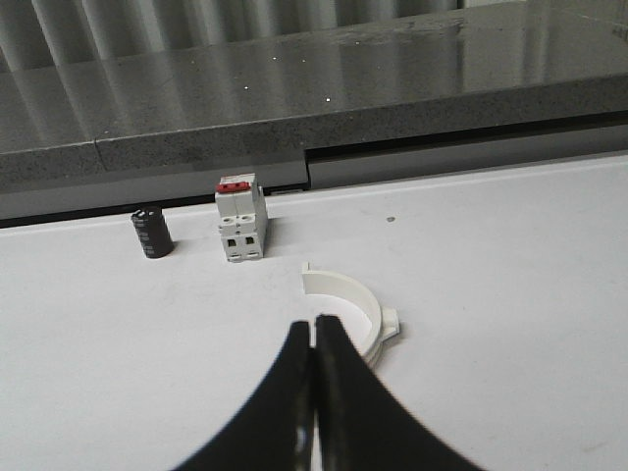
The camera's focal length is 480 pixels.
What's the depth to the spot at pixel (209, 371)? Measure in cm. 35.1
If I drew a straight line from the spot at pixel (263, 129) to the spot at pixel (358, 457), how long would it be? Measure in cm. 49.5
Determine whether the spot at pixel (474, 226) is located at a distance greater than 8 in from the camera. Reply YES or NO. YES
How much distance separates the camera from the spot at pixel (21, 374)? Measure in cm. 37.5
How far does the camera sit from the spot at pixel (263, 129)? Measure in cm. 53.5
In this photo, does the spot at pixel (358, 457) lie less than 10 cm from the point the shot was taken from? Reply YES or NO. YES
